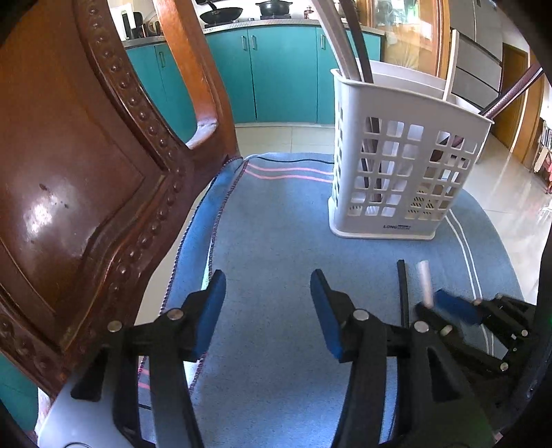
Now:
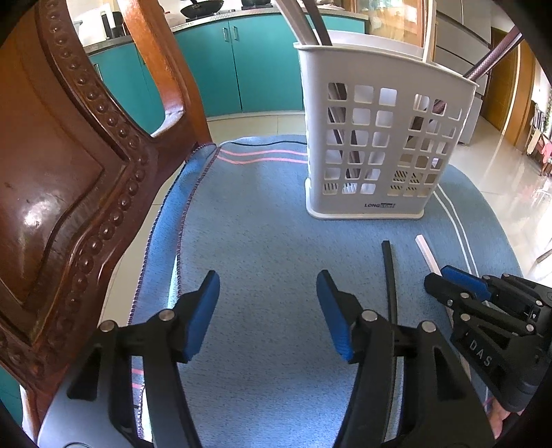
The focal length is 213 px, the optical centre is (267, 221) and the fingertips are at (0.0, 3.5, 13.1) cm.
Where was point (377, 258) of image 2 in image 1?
[393, 276]
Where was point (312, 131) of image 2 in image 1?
[346, 159]
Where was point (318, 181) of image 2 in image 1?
[345, 203]
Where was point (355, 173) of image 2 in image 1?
[378, 197]
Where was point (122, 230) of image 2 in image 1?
[159, 240]
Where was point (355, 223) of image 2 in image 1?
[374, 243]
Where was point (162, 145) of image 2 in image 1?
[197, 157]
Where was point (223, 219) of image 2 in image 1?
[252, 233]
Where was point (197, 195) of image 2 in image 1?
[227, 208]
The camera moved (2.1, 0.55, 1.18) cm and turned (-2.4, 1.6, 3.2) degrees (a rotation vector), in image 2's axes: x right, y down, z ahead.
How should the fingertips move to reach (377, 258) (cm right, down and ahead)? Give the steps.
In image 1: (393, 276)
Lens distortion: too large to triangulate
Depth by eye ~ 16.2 cm
Right of the camera ~ 9.4 cm
Down from the camera ~ 3.2 cm
From the fingertips = (right, down, depth) - fingertips = (9.4, 3.2, 16.2) - (0.0, 3.5, 13.1) = (9.4, -0.3, 3.1) cm
Between the fingers? no
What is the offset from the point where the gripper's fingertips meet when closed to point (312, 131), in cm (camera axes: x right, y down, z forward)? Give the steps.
In image 1: (346, 159)
Lens distortion: too large to triangulate
Depth by eye ~ 13.5 cm
Right of the camera ~ 3.1 cm
Down from the camera ~ -6.3 cm
From the fingertips = (right, down, depth) - fingertips = (3.1, -6.3, 13.5) - (0.0, 3.5, 13.1) = (3.1, -9.8, 0.4) cm
Between the fingers? no
